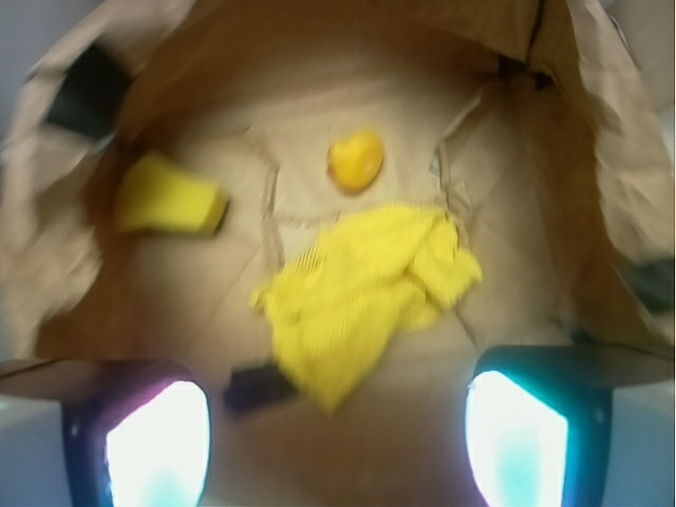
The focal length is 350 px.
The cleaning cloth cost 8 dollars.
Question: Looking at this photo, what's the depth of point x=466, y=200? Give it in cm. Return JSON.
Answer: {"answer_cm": 19.3}

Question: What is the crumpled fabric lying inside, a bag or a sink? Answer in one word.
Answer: Bag

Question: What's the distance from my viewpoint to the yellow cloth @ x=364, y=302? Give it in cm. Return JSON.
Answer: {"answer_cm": 16.9}

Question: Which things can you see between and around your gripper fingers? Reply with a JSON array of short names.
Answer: ["yellow cloth", "small rounded yellow-orange object", "yellow block-like object", "dark object", "brown paper bag"]

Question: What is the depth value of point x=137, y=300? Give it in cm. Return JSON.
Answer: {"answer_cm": 19.2}

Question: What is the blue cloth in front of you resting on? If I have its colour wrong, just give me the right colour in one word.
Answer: Yellow

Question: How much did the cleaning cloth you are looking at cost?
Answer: The cleaning cloth cost 8 dollars.

